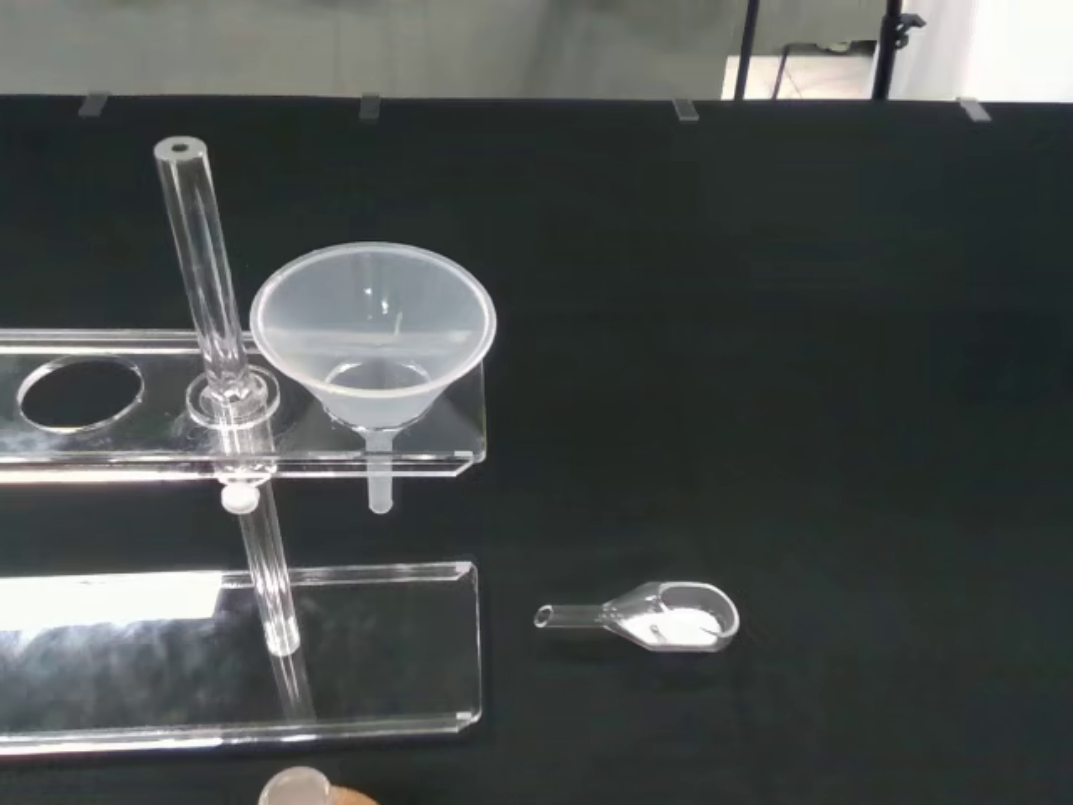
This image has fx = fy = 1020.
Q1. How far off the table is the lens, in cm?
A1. 45.6

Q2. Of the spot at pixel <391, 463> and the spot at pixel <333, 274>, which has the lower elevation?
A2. spot at pixel <391, 463>

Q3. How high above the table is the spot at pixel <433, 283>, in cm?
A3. 21.0

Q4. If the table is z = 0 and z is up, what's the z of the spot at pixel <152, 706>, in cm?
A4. 0.0

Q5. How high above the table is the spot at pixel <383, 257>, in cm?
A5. 21.6

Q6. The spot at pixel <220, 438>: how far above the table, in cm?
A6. 17.8

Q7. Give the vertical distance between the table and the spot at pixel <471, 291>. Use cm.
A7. 21.3

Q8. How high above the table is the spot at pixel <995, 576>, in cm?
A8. 0.0

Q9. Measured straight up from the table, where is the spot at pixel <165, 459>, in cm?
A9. 17.6

